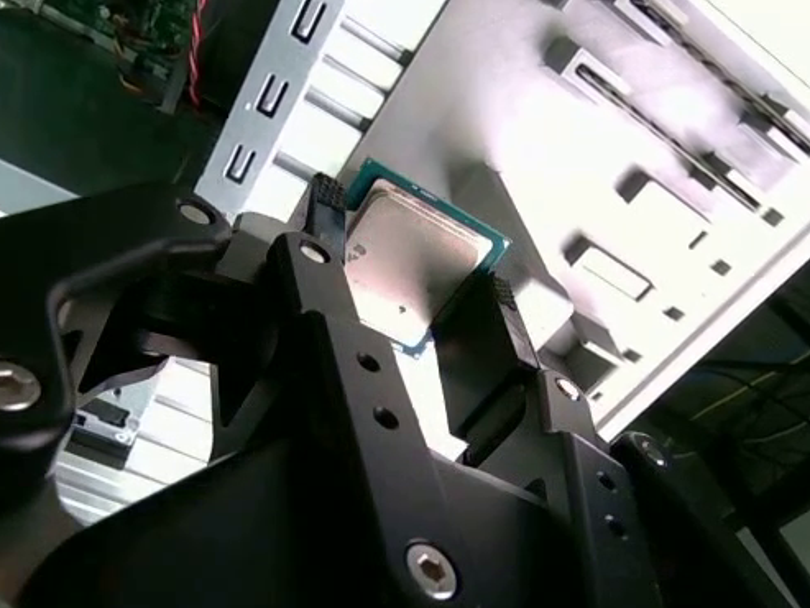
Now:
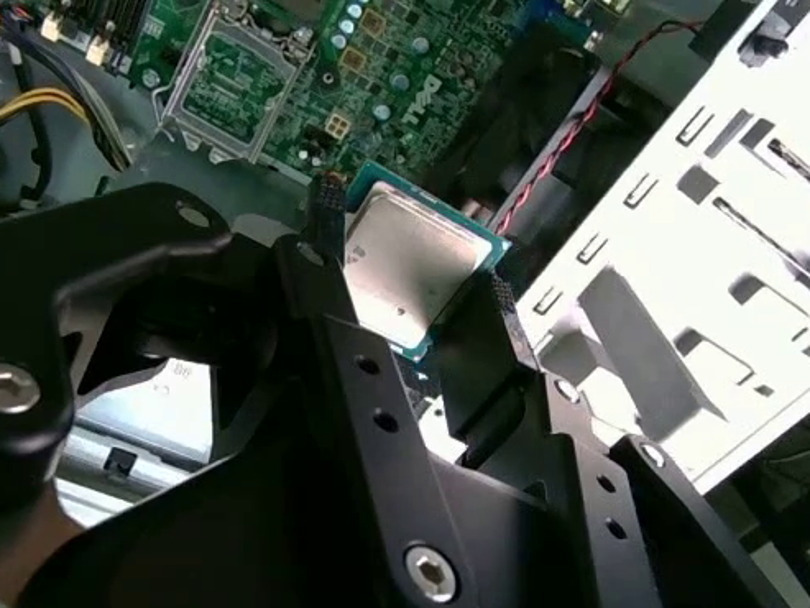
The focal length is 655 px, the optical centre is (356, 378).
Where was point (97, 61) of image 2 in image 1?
out of view
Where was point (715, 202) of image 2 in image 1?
[578, 71]
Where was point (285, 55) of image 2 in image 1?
out of view
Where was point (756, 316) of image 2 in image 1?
[647, 217]
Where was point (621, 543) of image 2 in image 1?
on the gripper
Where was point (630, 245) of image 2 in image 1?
[497, 133]
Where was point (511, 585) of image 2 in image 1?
on the gripper
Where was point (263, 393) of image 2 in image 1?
on the gripper
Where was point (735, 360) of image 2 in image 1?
[630, 272]
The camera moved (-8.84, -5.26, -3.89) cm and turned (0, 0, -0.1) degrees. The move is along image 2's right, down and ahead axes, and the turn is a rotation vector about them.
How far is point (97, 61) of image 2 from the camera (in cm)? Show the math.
Match in image 1: out of view, so can't triangulate
Depth ≈ 29.8 cm
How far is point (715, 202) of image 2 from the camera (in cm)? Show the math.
Match in image 1: (578, 71)
Lens distortion: small
Without the rotation = (578, 71) rotated by (0, 0, 0.1) degrees = (579, 71)
Disparity in x = 579 - 715 = -136 px
Pixels from centre = 579 - 356 = 223 px
Depth = (focal length × move right - pixels from centre × move ahead) / disparity = (655 × (-8.84) - 223 × (-3.89)) / (-136) = (-5790.2 - (-867.47)) / (-136) = -4922.73 / (-136) = 36.2 cm
